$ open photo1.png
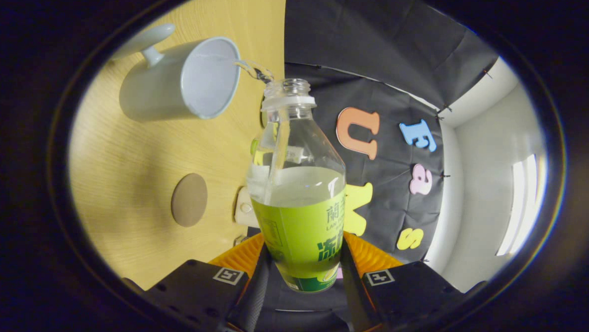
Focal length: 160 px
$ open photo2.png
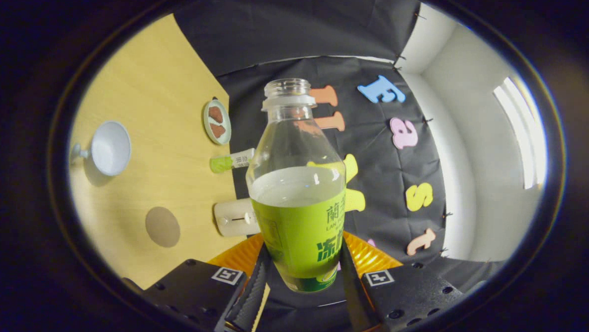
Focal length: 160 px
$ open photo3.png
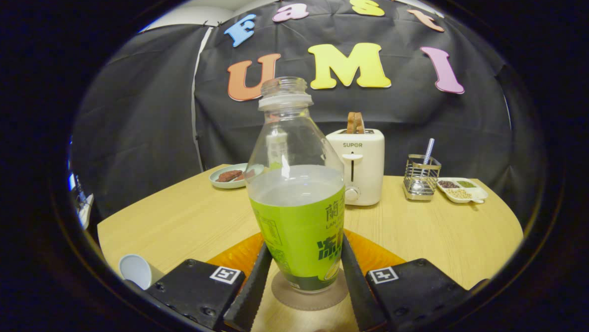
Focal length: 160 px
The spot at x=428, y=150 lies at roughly 0.318 m from the camera.
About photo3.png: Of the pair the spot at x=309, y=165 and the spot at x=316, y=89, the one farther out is the spot at x=316, y=89.
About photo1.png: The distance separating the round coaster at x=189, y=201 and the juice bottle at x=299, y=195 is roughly 0.230 m.
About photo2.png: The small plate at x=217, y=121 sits 0.616 m from the camera.
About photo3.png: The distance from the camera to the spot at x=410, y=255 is 0.155 m.
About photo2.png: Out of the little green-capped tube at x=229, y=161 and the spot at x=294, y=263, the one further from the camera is the little green-capped tube at x=229, y=161.
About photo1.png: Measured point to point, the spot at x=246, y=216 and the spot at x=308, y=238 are 0.408 m apart.
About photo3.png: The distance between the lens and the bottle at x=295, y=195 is 0.086 m.
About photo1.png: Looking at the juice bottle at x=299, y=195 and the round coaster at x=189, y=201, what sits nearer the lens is the juice bottle.
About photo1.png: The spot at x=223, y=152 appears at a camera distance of 0.342 m.
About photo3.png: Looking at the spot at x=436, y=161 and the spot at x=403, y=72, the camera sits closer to the spot at x=436, y=161.
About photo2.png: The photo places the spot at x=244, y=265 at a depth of 0.081 m.
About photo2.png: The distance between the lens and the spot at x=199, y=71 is 0.461 m.
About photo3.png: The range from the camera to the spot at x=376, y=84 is 0.493 m.
